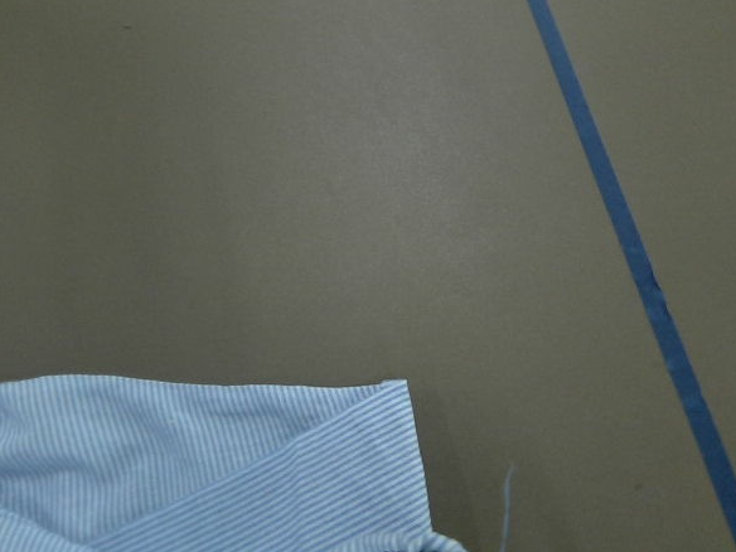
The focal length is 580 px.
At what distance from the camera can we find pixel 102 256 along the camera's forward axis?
0.261m

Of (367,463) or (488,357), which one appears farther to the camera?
(488,357)

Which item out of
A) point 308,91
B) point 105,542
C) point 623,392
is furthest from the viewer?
point 308,91

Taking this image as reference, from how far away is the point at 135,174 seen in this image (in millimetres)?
275

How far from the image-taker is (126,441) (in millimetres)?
234

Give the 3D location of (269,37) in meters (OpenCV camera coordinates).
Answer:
(-0.052, -0.124, 0.302)

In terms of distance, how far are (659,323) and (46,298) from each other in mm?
267

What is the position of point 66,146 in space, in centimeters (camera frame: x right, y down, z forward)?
(-14.6, -6.3, 28.0)

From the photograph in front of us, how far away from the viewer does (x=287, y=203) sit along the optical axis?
0.886 feet

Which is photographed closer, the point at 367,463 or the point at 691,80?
the point at 367,463

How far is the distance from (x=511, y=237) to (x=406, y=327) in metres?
0.064

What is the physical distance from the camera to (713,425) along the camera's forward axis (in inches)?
9.34

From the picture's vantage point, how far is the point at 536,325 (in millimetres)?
251

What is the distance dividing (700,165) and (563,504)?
0.170 metres

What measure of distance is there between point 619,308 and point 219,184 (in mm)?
188

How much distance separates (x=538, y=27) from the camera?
0.305 meters

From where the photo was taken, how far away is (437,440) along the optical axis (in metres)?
0.235

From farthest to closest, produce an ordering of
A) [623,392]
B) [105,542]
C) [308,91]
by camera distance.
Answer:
1. [308,91]
2. [623,392]
3. [105,542]

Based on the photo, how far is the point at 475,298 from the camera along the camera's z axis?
0.255m

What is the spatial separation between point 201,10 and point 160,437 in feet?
0.721

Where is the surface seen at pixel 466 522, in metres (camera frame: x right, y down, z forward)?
(0.038, 0.095, 0.225)

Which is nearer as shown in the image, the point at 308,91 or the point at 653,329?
the point at 653,329

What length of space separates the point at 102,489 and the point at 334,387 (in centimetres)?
9.9
